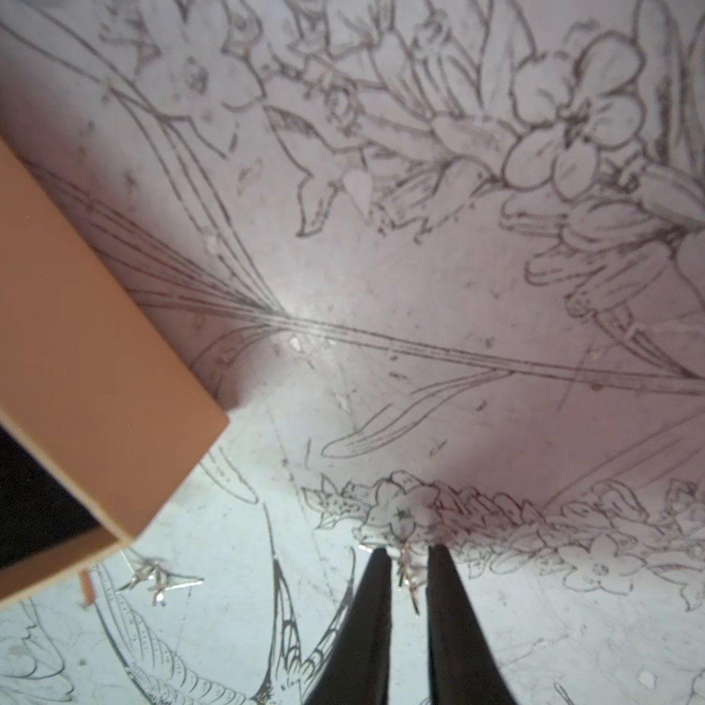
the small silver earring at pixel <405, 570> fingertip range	0.6 inches
